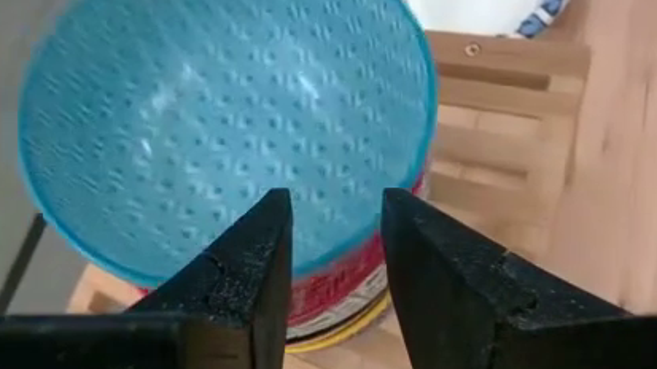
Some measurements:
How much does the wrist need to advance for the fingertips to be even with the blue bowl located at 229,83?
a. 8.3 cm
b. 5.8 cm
a

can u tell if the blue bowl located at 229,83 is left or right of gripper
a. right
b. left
b

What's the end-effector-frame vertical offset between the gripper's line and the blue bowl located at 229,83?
up: 0.5 cm

